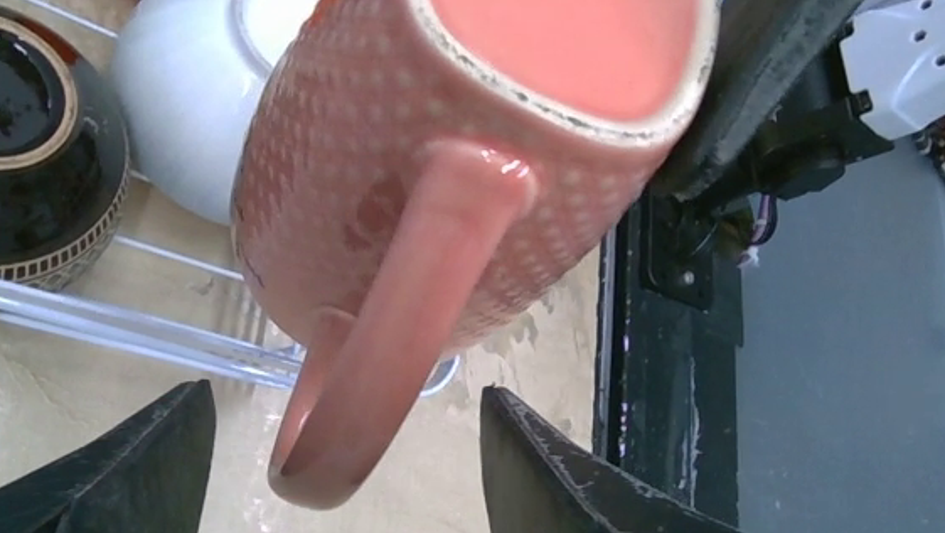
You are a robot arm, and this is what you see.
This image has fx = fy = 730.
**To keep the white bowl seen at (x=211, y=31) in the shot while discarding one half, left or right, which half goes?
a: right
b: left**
a

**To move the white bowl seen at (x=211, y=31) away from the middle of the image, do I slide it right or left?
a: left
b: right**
a

